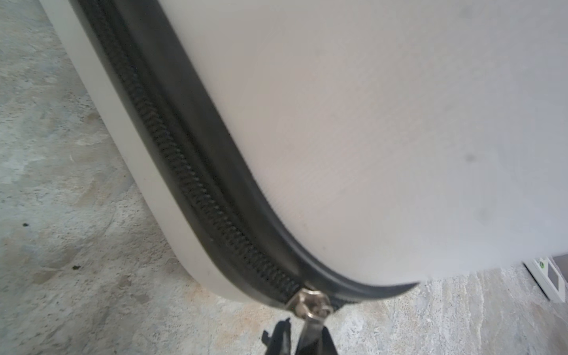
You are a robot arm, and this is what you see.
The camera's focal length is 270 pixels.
Input: Pixel <6, 302> or pixel <415, 306>: which one is nearer the camera? Reply in plain English.
Output: Looks like pixel <6, 302>.
Input: Pixel <38, 207> or pixel <42, 95>: which one is nearer the camera? Reply in plain English.
Output: Looks like pixel <38, 207>.
Input: Pixel <199, 12> or pixel <118, 350>: which one is nearer the camera? Reply in plain English.
Output: Looks like pixel <199, 12>.
Input: Does pixel <130, 283> lie beyond 0.1 m of the camera?
Output: yes
Input: What is the direct line distance between pixel <6, 302> and pixel <415, 306>? [m] No need to be exact. Reply in plain English.
Output: Roughly 0.29 m.
